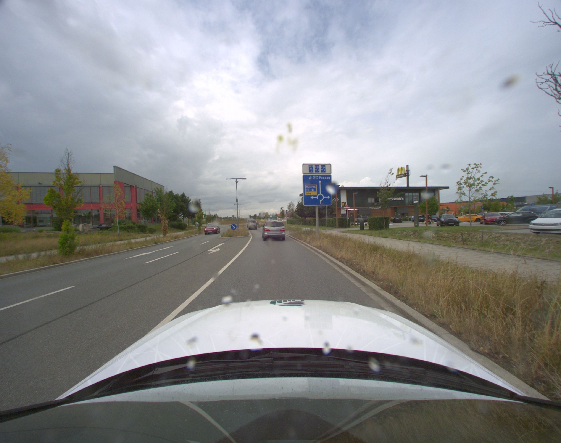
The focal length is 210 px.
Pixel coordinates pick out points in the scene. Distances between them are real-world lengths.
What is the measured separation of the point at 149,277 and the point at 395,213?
64100 millimetres

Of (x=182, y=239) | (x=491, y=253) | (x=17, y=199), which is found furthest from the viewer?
(x=182, y=239)

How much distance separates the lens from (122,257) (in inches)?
423

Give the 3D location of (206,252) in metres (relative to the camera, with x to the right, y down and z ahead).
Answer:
(-4.03, 1.64, 10.87)

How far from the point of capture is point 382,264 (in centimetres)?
669

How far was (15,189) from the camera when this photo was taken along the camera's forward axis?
13.9 meters

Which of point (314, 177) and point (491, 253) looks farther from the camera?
point (314, 177)

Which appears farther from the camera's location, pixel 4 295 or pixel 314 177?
pixel 314 177

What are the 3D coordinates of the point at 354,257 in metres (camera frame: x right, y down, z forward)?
(2.52, 1.31, 7.57)

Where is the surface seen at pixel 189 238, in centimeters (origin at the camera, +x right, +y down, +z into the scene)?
(-1096, 206, 2431)

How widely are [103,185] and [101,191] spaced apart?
1.44 m

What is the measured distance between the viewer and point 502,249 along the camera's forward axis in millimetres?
7704

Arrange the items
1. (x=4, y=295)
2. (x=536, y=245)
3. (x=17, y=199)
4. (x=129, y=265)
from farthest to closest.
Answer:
(x=17, y=199) > (x=536, y=245) > (x=129, y=265) > (x=4, y=295)

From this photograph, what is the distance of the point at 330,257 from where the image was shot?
26.6 ft

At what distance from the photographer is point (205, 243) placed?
51.4 feet

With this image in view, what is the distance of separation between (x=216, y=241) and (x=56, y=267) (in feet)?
30.3

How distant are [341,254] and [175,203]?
43.2 meters

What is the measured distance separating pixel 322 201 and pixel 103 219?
47.4 meters

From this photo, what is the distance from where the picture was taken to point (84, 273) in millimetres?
7166

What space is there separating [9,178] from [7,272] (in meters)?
10.4

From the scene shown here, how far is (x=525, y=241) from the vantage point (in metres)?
12.8

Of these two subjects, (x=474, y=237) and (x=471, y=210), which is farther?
(x=474, y=237)

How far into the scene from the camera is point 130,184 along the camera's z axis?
4279 centimetres
